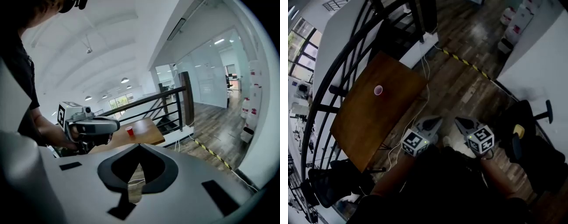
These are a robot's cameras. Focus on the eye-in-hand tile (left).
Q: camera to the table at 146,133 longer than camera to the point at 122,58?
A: no
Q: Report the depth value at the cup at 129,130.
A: Roughly 68.2 centimetres.
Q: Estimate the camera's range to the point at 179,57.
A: That's 248.4 centimetres.
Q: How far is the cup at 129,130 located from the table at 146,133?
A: roughly 18.5 centimetres
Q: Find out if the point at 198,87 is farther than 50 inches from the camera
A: yes
